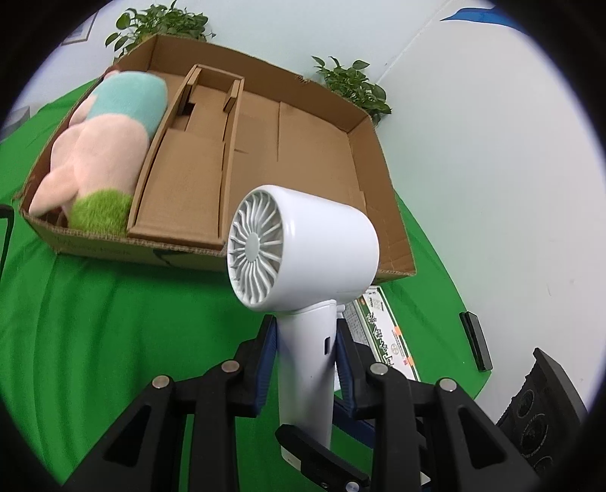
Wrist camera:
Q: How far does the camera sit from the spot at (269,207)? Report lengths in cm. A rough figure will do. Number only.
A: 9
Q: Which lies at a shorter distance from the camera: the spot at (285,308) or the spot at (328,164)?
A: spot at (285,308)
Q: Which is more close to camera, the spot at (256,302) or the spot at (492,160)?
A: spot at (256,302)
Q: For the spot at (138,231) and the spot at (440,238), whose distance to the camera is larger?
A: spot at (440,238)
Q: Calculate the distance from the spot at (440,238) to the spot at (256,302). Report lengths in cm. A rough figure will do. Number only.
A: 74
